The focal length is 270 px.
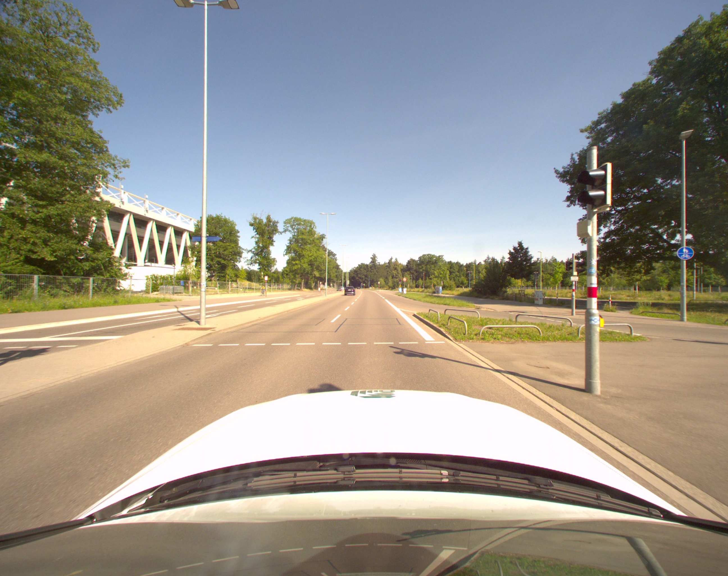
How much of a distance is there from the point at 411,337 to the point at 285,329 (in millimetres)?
4633

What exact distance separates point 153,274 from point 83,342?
39.3 m

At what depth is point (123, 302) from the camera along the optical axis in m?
21.1

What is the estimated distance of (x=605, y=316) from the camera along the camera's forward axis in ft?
47.6

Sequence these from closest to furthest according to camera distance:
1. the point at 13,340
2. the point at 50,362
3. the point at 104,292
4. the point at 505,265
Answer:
the point at 50,362, the point at 13,340, the point at 104,292, the point at 505,265

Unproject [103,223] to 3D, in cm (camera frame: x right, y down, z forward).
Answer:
(-2594, -609, 2664)

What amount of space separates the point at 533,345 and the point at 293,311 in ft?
44.4

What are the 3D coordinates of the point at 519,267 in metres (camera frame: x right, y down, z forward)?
(17.10, -2.13, 31.03)

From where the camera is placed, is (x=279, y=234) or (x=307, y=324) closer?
(x=307, y=324)

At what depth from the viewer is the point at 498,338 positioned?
7.79 meters

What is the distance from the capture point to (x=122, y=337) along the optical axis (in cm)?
830

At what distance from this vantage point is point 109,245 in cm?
2529

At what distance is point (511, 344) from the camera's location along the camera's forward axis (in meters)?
7.22

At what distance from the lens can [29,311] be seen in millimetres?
15103

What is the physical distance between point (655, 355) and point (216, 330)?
11894 millimetres

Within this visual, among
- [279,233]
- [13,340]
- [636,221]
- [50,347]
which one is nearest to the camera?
[50,347]

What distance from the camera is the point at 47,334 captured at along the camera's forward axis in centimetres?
960

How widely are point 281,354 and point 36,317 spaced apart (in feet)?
52.0

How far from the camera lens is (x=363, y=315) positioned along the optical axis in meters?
14.6

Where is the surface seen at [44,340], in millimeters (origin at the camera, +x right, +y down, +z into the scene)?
(-10125, 1651, 8507)

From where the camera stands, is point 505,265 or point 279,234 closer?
point 505,265

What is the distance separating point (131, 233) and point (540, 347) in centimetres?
10134

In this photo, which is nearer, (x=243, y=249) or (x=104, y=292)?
(x=104, y=292)
